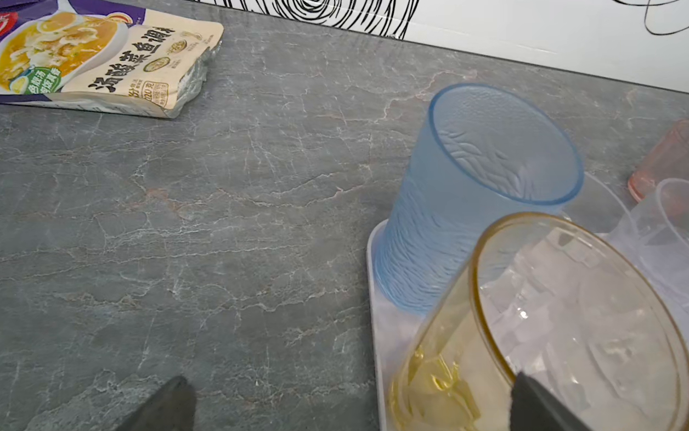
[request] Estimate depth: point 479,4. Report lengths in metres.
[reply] Estimated at 0.513 m.
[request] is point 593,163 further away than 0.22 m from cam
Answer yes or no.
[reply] Yes
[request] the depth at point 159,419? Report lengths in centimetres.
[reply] It's 8.3 cm away.
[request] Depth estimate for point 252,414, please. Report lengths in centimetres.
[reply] It's about 22.5 cm away.
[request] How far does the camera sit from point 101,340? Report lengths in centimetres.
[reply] Roughly 23.1 cm from the viewpoint.
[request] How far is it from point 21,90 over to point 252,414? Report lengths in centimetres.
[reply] I get 29.9 cm.
